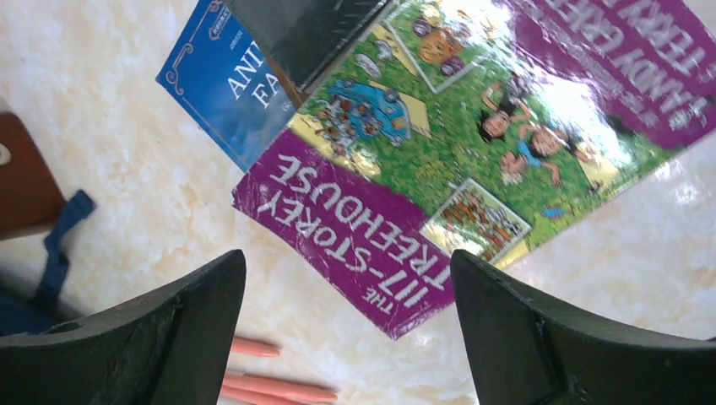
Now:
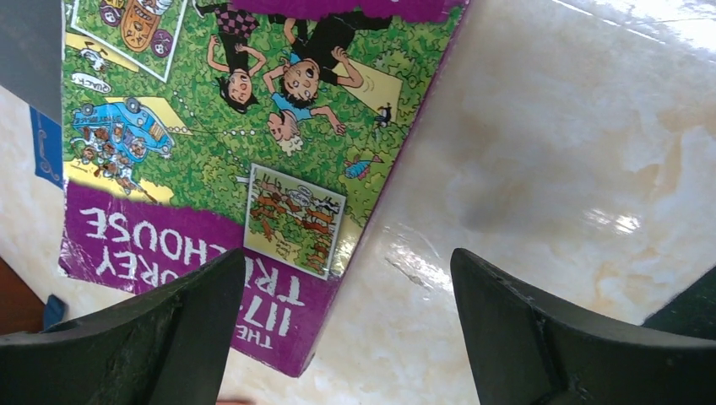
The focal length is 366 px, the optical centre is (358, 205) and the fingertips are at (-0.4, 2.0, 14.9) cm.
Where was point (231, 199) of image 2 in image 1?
[432, 195]
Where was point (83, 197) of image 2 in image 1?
[289, 146]
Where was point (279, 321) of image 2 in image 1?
[412, 295]
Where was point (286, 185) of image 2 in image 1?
[488, 202]
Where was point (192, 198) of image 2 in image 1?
[396, 182]
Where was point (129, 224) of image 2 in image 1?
[317, 181]
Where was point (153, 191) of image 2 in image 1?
[360, 164]
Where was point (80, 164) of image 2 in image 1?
[309, 120]
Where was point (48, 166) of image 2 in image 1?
[175, 78]
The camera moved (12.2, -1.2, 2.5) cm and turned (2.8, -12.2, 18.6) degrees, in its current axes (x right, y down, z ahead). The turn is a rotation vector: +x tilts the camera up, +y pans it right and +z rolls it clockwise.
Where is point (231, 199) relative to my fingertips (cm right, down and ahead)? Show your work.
In image 1: (432, 195)
Lens distortion: small
Corrected for the turn = (432, 195) rotated by (-2.8, 12.2, -18.6) degrees = (512, 175)
Shift in x = 512 - 231 = 281 px
Pixels from centre = 512 - 358 = 154 px
Depth = (focal length × move right - pixels from centre × move ahead) / shift = (366 × 12.2 - 154 × 2.5) / 281 = (4465.2 - 385) / 281 = 4080.2 / 281 = 14.5 cm
Right of the camera = (x - centre x) × depth / focal length = (231 - 358) × 14.5 / 366 = -5.0 cm
Down from the camera = (y - centre y) × depth / focal length = (199 - 205) × 14.5 / 366 = -0.2 cm
Offset = (right, down, depth) - fingertips = (-5.0, -0.2, 14.5) - (-0.4, 2.0, 14.9) = (-4.6, -2.2, -0.4) cm
Between the fingers? maybe
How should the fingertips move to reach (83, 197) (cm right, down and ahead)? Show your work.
In image 1: (289, 146)
Lens distortion: small
Corrected for the turn = (289, 146) rotated by (-2.8, 12.2, -18.6) degrees = (355, 177)
Shift in x = 355 - 83 = 272 px
Pixels from centre = 355 - 358 = -3 px
Depth = (focal length × move right - pixels from centre × move ahead) / shift = (366 × 12.2 - (-3) × 2.5) / 272 = (4465.2 - (-7.5)) / 272 = 4472.7 / 272 = 16.4 cm
Right of the camera ≈ -12.5 cm
Down from the camera ≈ -0.3 cm
Offset = (right, down, depth) - fingertips = (-12.5, -0.3, 16.4) - (-0.4, 2.0, 14.9) = (-12.1, -2.3, 1.5) cm
Between the fingers? no
